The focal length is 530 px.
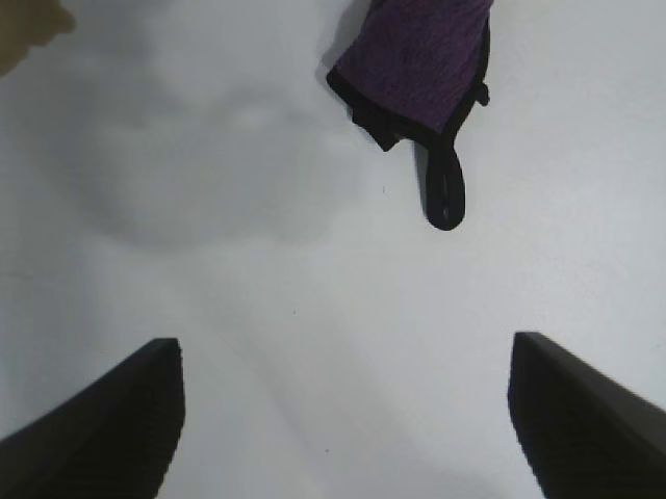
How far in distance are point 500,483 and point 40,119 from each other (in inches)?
11.60

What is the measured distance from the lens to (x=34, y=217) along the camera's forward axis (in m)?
0.270

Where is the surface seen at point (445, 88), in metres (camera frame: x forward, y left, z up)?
(0.215, -0.044, 0.060)

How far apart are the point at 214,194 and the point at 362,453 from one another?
0.155 metres

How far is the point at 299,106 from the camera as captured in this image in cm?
24.8

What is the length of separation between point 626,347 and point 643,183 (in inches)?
3.14

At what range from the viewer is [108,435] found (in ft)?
0.286

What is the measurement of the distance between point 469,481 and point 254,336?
5.33 inches

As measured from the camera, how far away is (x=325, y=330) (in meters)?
0.270

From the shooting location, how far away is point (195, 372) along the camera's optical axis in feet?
0.919

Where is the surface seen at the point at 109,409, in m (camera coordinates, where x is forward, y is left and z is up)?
(0.088, 0.037, -0.028)

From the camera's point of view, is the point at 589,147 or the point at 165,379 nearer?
the point at 165,379

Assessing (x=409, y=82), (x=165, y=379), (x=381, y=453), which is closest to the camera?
(x=165, y=379)

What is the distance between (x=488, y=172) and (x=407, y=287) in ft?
0.220

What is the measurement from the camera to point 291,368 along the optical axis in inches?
10.85

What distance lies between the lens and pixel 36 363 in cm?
28.4

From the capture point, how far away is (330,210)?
0.845ft

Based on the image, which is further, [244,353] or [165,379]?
[244,353]

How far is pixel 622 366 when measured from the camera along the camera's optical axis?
263 mm

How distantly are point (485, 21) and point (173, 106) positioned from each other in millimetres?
144

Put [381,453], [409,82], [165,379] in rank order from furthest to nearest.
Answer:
[381,453]
[409,82]
[165,379]

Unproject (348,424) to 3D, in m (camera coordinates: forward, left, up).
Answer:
(0.279, -0.006, -0.097)
